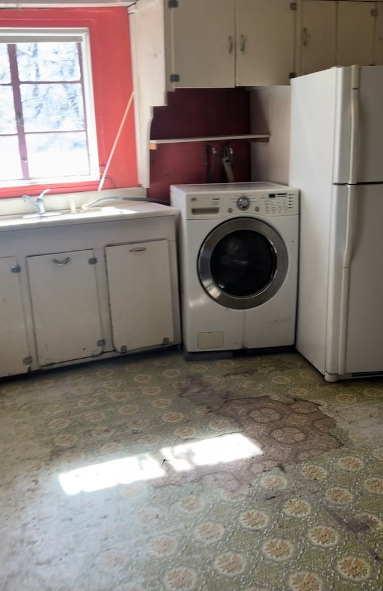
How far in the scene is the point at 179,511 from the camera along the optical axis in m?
2.07

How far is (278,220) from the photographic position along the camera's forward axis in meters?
3.23

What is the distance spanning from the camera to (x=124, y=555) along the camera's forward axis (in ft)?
6.11

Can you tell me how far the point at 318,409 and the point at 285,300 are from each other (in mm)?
786

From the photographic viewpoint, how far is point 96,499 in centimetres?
215

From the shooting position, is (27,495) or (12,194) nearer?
(27,495)

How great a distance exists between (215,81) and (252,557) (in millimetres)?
2502

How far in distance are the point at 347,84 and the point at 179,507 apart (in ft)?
6.59

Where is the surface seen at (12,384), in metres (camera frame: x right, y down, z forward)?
(-1.00, 0.50, 3.16)

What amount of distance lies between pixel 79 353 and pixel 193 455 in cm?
113

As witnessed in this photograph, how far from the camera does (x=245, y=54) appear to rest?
324 centimetres

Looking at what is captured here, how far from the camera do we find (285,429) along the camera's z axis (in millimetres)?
2586

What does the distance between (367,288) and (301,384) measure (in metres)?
0.61

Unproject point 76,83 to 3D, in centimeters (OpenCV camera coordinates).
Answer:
(-73, -134, 357)

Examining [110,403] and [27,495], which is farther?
[110,403]

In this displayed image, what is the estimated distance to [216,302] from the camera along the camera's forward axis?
329cm

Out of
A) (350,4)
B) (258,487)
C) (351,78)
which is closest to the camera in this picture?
(258,487)

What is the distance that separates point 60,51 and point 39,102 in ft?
1.11

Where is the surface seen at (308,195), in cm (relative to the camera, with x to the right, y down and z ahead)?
(64, -55, 311)

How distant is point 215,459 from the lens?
7.82 ft

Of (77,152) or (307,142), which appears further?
(77,152)

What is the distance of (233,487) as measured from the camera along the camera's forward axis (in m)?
2.19

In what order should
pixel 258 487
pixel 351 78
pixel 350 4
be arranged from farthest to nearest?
pixel 350 4 > pixel 351 78 > pixel 258 487
